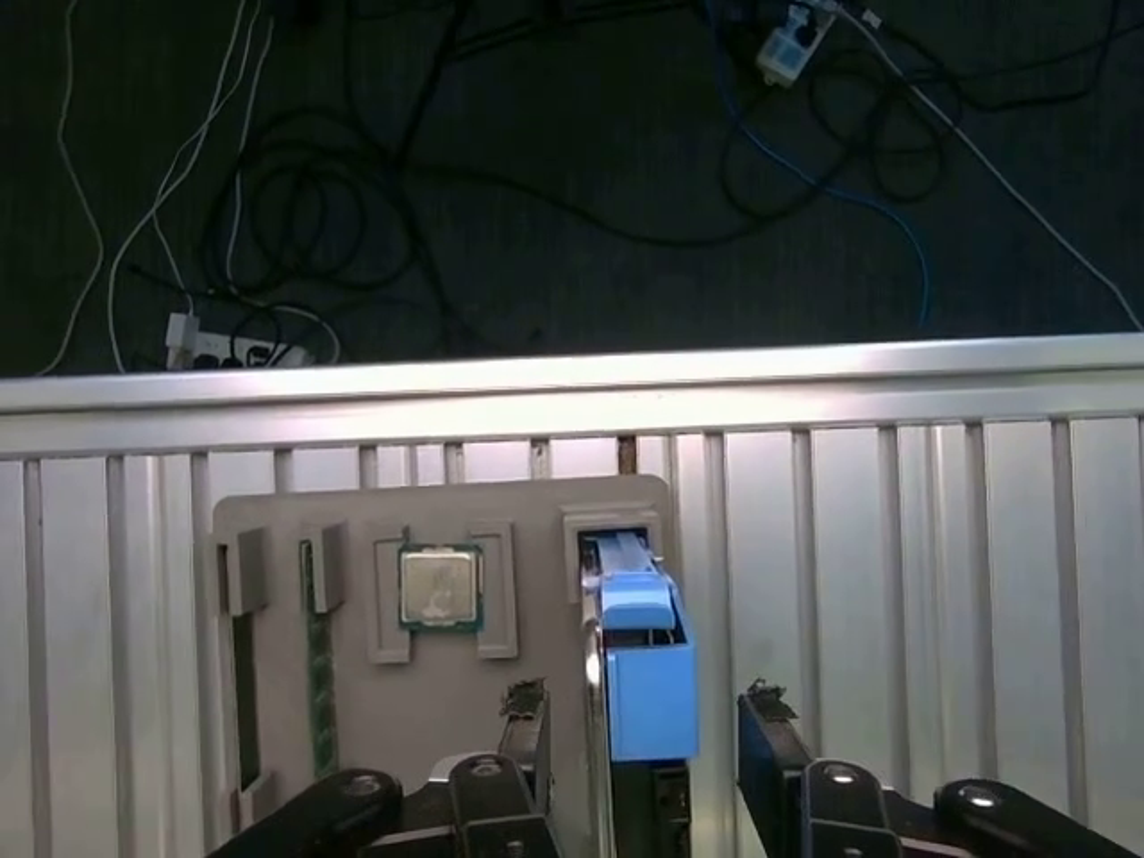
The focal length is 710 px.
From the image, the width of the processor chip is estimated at 3.4 centimetres.
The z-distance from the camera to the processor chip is 30.3 centimetres.
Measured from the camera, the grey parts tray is 30.6 centimetres away.
